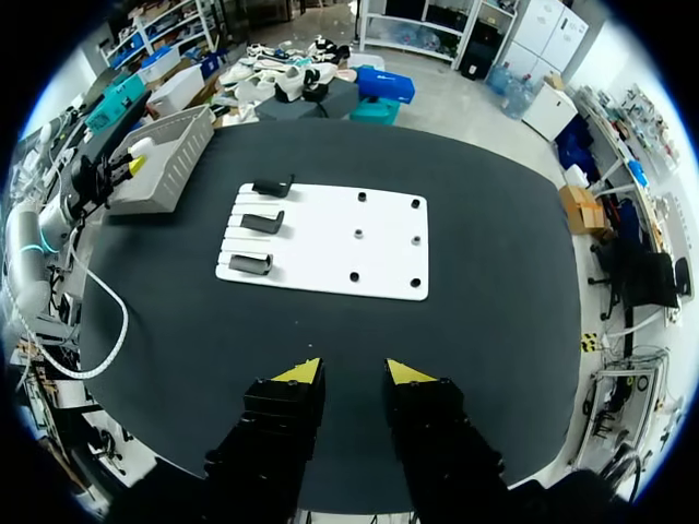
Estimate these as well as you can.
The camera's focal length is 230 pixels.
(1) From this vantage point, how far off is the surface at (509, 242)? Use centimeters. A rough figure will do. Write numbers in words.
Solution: thirty-three centimetres
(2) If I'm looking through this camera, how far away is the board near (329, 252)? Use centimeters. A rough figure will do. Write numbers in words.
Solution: thirty centimetres
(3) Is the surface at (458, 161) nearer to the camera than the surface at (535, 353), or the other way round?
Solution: the surface at (535, 353)
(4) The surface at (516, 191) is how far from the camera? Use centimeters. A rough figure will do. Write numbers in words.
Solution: thirty-six centimetres
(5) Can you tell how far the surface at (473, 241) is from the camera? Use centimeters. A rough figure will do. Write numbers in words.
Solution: thirty-three centimetres
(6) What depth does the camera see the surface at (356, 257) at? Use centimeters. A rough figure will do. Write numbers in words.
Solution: thirty centimetres
